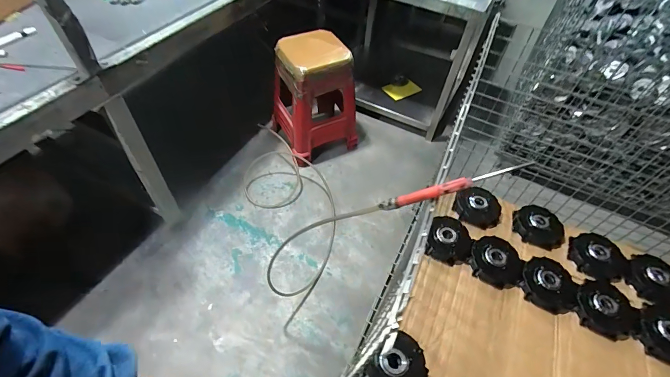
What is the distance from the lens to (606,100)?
1330 mm

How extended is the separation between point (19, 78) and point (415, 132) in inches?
64.93

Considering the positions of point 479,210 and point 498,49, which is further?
point 479,210

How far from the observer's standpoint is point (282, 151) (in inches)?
63.30

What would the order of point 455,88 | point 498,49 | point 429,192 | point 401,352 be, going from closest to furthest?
point 429,192, point 401,352, point 498,49, point 455,88

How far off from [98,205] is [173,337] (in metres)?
0.656

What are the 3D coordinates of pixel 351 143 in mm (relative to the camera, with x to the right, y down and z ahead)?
(88, -238, 1807)

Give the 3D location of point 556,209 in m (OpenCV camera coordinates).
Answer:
(0.889, 0.085, 1.360)

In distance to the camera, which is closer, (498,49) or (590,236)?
(498,49)

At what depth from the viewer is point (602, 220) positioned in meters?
1.317

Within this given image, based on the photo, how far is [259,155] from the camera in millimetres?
1630

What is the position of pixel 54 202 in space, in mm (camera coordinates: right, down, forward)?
(-1161, 56, 1402)

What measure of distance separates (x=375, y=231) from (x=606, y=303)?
0.878m

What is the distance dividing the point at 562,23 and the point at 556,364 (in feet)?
5.033

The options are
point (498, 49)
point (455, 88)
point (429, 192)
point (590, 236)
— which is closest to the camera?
point (429, 192)

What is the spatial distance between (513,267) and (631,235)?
0.527 m

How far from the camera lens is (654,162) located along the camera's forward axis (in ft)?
4.418

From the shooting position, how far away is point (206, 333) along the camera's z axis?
4.049 feet

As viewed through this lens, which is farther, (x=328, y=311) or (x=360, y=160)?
(x=360, y=160)

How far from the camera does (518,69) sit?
3.611 ft

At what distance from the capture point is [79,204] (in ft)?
4.645

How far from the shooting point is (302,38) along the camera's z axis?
1502 mm

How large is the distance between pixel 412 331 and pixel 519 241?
1.910 ft
